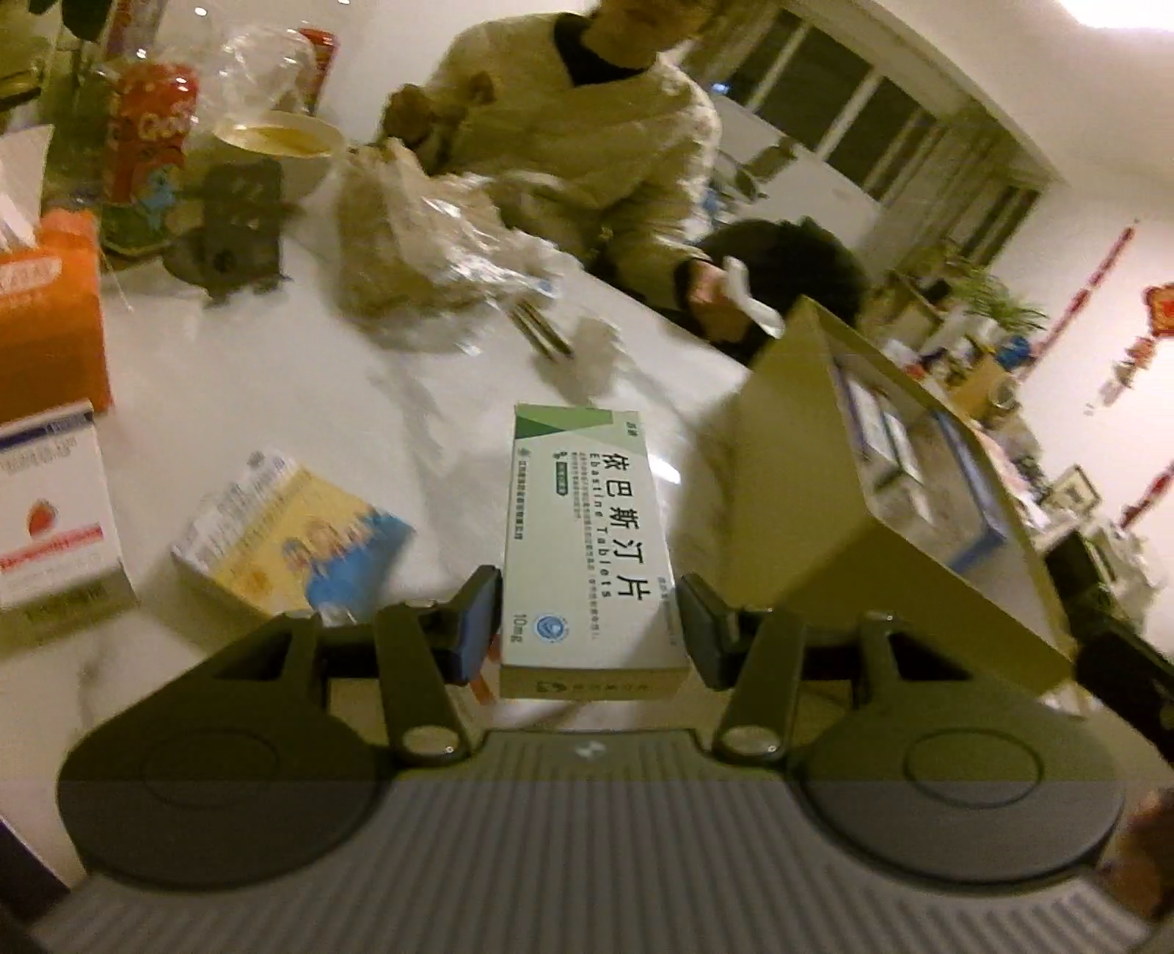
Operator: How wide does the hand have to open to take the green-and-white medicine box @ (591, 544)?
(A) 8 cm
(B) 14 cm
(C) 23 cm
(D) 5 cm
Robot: (D)
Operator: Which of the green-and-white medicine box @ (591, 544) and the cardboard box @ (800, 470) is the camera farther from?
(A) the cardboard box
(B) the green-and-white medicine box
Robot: (A)
